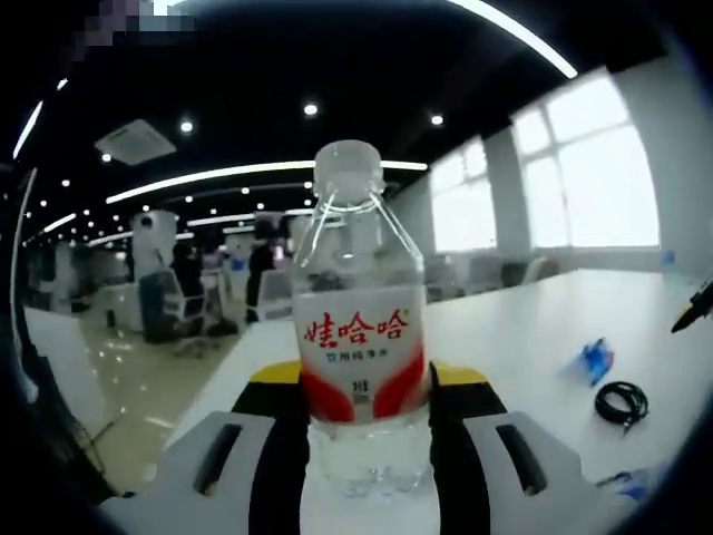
Seen from the camera, of the spot at (511,185) and the spot at (254,272) the further one is the spot at (511,185).
In this image, the depth of the spot at (368,192) is roughly 3.6 inches.
The distance between the lens and the spot at (326,419) is 3.0 inches.
The distance between the camera and the spot at (438,222) comes out to 174.8 inches.
Out of the spot at (342,457) and the spot at (559,285), closest to the camera is the spot at (342,457).
The real-world distance between the spot at (559,285) and the spot at (511,185) is approximately 81.5 inches.
